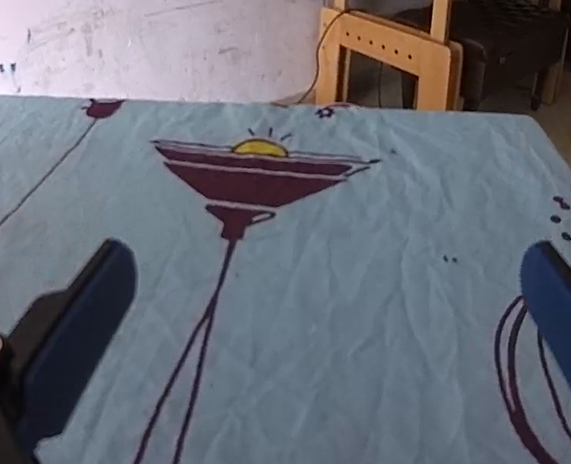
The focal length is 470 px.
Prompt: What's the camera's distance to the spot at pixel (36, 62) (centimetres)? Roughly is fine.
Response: The depth of the spot at pixel (36, 62) is 126 cm.

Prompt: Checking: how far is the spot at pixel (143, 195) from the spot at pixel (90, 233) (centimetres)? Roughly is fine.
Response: Going straight from the spot at pixel (143, 195) to the spot at pixel (90, 233) covers 5 cm.

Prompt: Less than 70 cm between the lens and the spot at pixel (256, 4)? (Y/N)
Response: N

